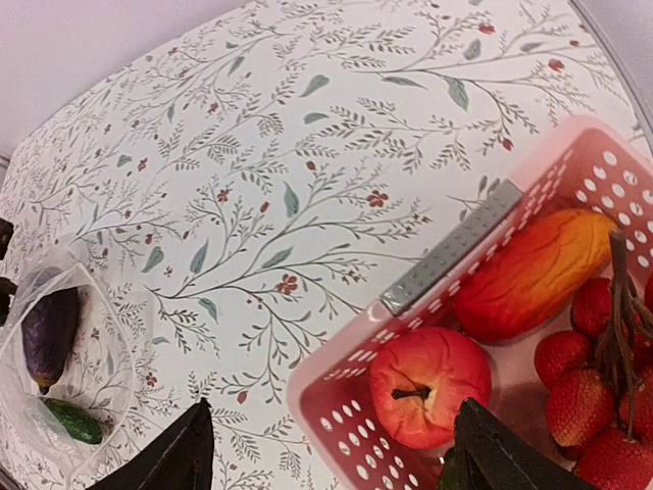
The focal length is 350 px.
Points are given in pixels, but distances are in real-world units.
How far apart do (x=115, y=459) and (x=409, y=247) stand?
1.162 feet

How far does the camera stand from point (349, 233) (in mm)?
249

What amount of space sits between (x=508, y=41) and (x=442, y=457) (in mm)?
336

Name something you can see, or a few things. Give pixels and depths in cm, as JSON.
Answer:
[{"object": "red tomato", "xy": [429, 388], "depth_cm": 14.6}, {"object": "eggplant", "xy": [49, 332], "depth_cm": 28.3}, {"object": "bag", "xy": [102, 357], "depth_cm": 30.2}, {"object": "pink lattice basket", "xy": [337, 408], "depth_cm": 16.9}]

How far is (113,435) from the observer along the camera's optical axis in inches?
10.73

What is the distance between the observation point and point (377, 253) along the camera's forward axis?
0.783 feet

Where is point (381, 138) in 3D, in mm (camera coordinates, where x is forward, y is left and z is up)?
(262, -41, 82)

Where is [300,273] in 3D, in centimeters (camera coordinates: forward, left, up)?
(25.3, 2.0, -2.2)

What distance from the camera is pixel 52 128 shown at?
20.49 inches

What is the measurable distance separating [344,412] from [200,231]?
20.2cm

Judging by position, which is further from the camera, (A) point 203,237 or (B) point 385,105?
(A) point 203,237

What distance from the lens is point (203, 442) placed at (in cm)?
8.5

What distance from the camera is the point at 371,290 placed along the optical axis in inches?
9.16

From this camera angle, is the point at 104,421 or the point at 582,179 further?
the point at 104,421

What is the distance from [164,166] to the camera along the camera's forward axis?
0.339m

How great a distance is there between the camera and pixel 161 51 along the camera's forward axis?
42.8cm

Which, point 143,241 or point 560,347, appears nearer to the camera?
point 560,347

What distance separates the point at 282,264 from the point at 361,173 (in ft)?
0.301
